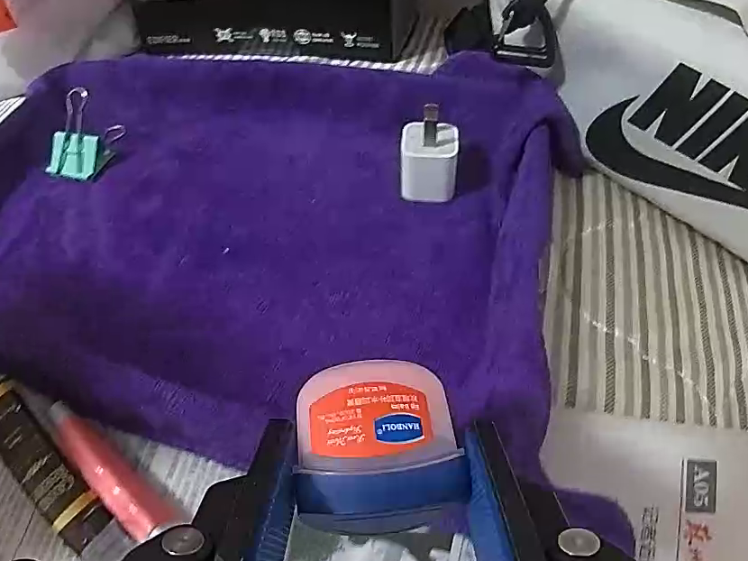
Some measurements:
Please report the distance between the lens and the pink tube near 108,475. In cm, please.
17.5 centimetres from the camera.
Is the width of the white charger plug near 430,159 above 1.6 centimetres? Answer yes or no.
Yes
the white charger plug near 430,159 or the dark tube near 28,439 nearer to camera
The dark tube sits closer.
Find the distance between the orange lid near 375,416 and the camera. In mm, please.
110 millimetres from the camera.
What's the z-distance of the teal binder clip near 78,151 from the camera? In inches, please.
Somewhere near 11.3 inches.
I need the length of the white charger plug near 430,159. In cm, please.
It comes to about 4.7 centimetres.
